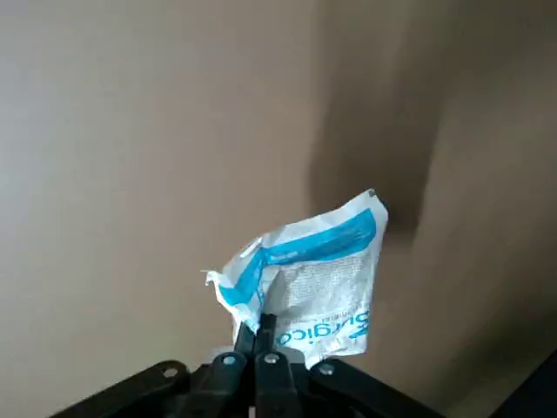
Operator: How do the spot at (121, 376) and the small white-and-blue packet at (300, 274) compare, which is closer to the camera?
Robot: The small white-and-blue packet at (300, 274)
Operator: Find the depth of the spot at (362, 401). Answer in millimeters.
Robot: 87 millimeters
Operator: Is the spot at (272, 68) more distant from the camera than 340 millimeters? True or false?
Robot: False
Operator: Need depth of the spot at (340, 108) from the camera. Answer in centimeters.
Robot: 17.1 centimeters
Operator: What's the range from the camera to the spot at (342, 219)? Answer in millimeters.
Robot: 145 millimeters
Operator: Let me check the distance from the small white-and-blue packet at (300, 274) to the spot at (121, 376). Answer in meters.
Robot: 0.231 meters
